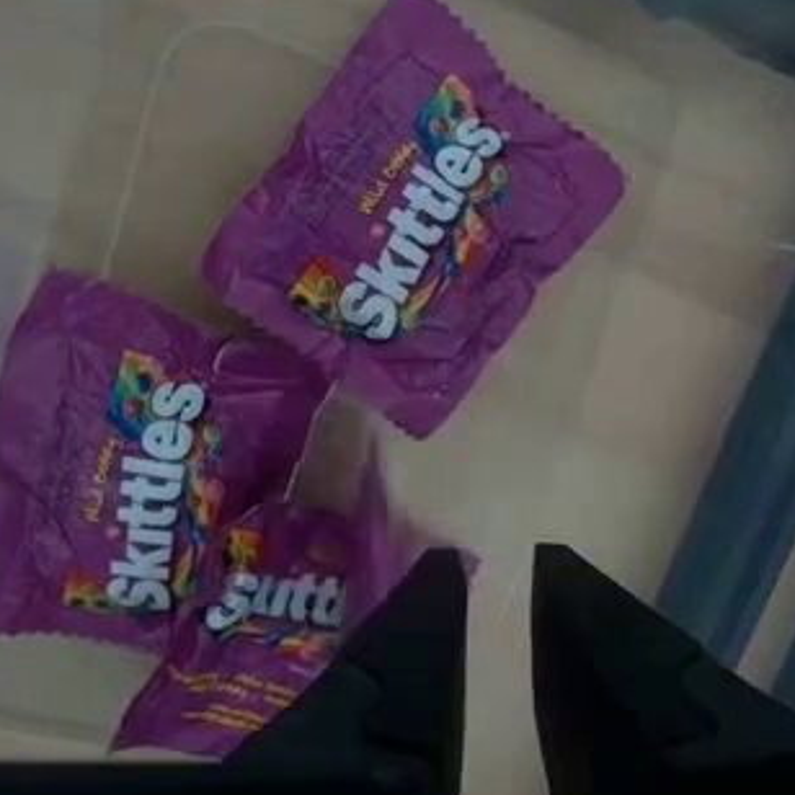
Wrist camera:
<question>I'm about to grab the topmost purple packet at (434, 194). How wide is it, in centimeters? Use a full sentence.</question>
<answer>The topmost purple packet at (434, 194) measures 6.9 cm across.</answer>
